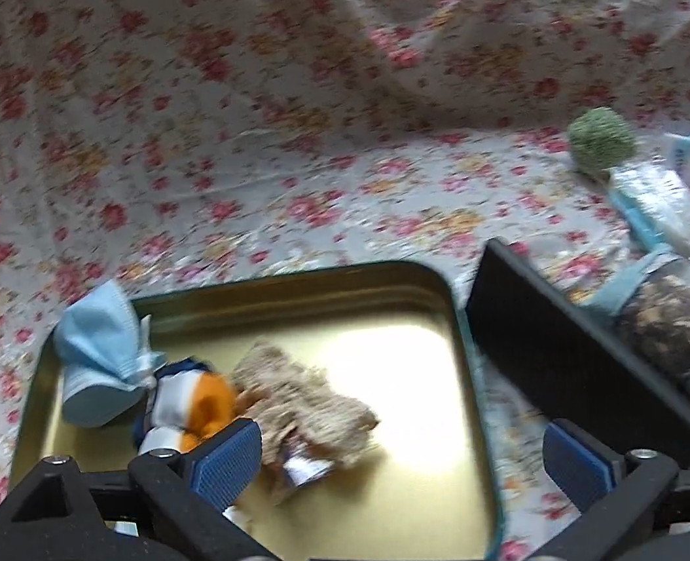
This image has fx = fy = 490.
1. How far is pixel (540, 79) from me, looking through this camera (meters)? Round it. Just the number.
0.45
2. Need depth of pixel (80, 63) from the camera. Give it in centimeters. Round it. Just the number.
40
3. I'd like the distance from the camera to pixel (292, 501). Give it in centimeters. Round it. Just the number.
25
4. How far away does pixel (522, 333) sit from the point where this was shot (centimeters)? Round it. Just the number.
25
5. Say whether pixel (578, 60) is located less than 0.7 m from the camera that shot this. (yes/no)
yes
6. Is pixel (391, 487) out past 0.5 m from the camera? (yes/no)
no
